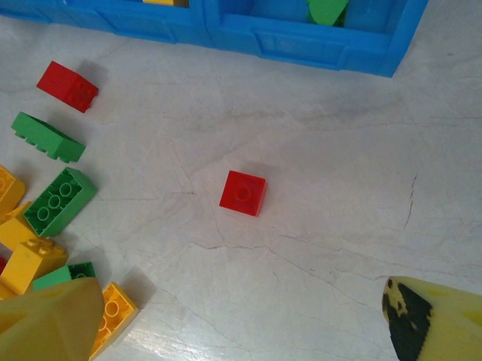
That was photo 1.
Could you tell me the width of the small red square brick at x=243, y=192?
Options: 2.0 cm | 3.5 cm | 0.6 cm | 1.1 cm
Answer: 3.5 cm
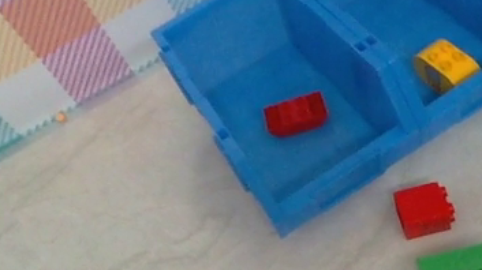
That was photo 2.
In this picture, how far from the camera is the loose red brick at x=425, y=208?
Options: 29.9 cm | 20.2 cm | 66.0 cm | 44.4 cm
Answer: 44.4 cm
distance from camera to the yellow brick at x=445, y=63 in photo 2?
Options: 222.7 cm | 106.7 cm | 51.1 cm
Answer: 51.1 cm
